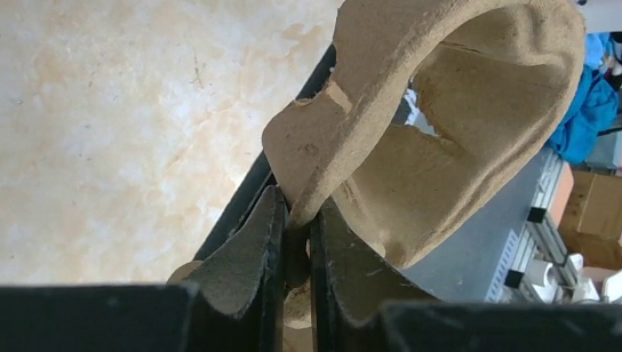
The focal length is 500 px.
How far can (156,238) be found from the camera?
0.378 m

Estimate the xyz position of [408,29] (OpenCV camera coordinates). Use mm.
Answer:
(23, -34, 113)

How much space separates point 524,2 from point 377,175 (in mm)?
73

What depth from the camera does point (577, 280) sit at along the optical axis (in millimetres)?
986

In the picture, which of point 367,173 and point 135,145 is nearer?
point 367,173

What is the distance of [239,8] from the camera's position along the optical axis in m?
0.404

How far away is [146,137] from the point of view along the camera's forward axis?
1.186 feet

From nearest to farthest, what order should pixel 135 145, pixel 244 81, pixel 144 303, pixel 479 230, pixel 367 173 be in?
pixel 144 303 → pixel 367 173 → pixel 135 145 → pixel 244 81 → pixel 479 230

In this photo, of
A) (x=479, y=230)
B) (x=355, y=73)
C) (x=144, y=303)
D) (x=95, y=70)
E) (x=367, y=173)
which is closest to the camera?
(x=144, y=303)

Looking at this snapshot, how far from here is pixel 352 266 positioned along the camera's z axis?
0.299ft

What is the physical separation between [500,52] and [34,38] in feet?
0.931

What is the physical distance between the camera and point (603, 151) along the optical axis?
310.5 cm

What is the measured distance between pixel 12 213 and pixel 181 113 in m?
0.135

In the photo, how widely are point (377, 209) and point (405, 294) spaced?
0.091 meters

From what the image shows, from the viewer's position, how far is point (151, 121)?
1.190ft

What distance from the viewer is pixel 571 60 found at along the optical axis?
0.462ft

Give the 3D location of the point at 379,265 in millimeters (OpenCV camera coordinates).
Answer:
(12, 16, 90)

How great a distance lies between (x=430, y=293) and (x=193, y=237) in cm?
34.7

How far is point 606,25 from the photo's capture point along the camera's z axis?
16.63 inches

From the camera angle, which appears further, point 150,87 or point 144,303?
point 150,87

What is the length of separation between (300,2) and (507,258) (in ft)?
1.906

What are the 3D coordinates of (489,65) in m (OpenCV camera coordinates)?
(0.054, -0.034, 0.149)

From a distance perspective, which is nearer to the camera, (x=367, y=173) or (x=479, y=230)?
(x=367, y=173)
